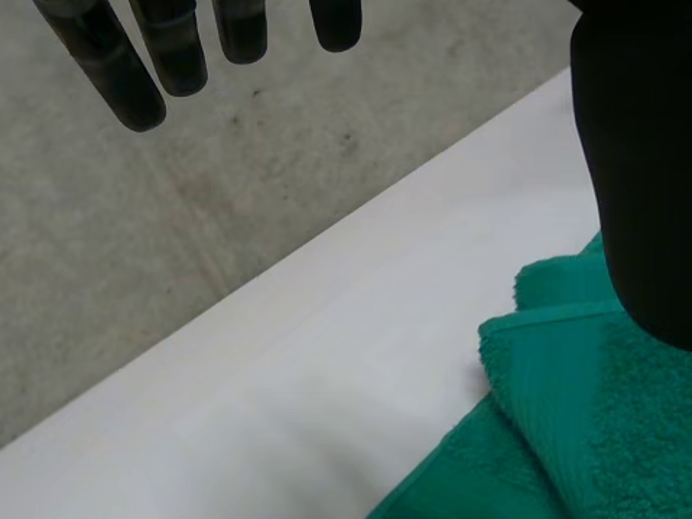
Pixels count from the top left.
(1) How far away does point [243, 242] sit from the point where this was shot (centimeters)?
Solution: around 59.3 cm
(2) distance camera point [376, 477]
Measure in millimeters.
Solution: around 264 mm
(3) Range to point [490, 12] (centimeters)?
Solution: around 72.9 cm
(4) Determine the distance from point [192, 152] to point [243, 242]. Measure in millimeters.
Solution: around 105 mm
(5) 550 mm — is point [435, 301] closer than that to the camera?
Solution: yes
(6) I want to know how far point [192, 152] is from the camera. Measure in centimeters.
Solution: around 54.8 cm
